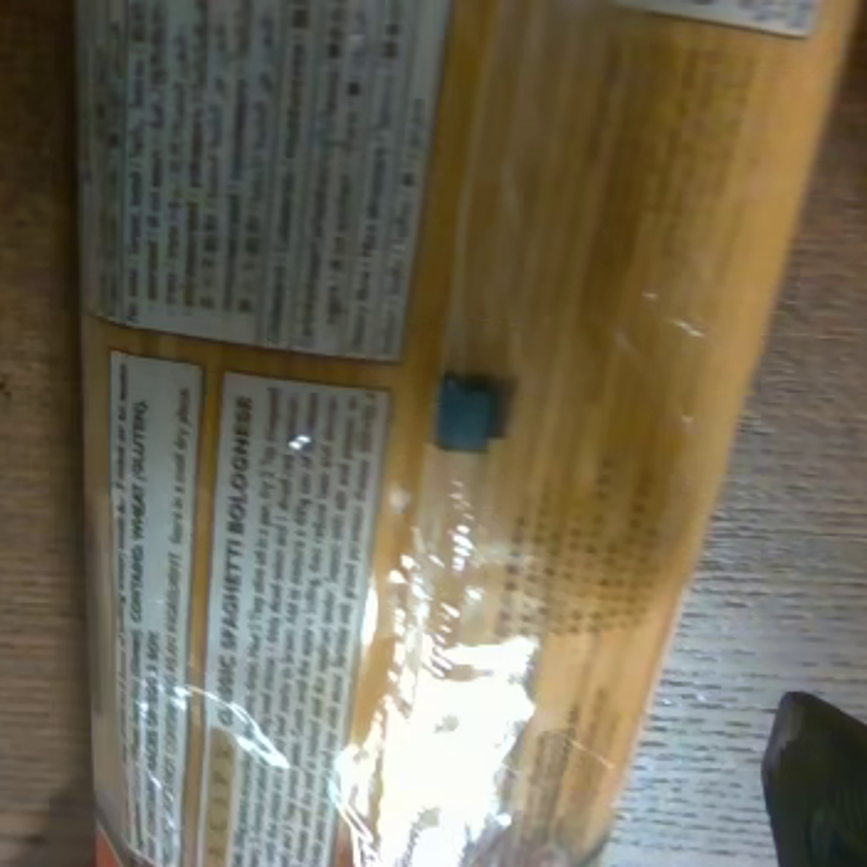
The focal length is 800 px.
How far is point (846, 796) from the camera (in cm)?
8.0
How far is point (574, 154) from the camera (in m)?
0.083
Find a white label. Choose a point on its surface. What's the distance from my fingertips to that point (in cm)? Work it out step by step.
Where the fingertips would meet: pixel (356, 736), depth ≈ 9.5 cm
White label: pixel (302, 435), depth ≈ 9.1 cm
Forward = object depth - fingertip depth = 9.1 - 9.5 = -0.4 cm
Right of the fingertips ≈ -0.6 cm
Down from the fingertips ≈ -3.6 cm
Distance = √(forward² + right² + down²) = √((-0.4)² + (-0.6)² + (-3.6)²) = 3.7 cm
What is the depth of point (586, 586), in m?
0.103
